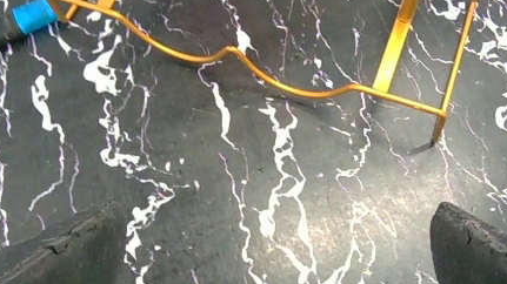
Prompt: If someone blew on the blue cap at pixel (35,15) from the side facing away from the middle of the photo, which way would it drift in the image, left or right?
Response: right

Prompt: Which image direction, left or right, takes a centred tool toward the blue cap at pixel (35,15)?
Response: left

